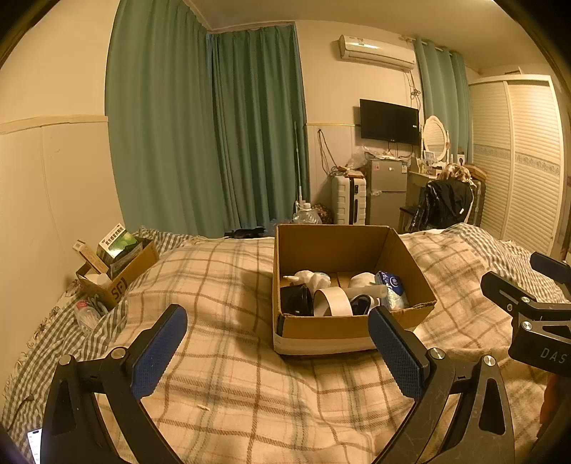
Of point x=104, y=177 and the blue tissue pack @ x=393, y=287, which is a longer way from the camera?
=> Point x=104, y=177.
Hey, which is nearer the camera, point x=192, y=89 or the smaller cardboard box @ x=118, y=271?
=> The smaller cardboard box @ x=118, y=271.
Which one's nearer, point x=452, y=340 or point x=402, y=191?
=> Point x=452, y=340.
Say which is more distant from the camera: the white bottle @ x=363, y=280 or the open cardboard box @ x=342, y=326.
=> The white bottle.
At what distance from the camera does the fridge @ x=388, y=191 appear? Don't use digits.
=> One thousand seven hundred ninety-three millimetres.
